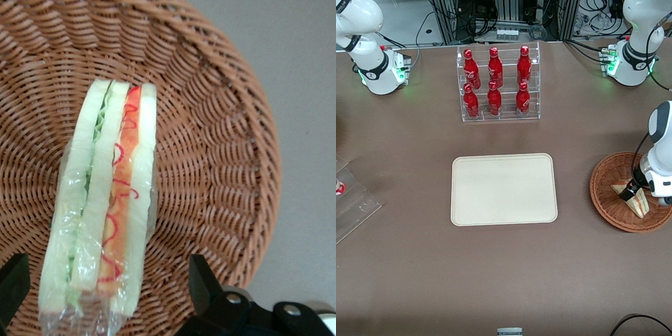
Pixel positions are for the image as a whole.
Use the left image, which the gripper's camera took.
<question>Q: fingertip offset to the sandwich located at [105, 210] in gripper frame?</question>
<answer>left by 0.002 metres, up by 0.035 metres, back by 0.015 metres</answer>
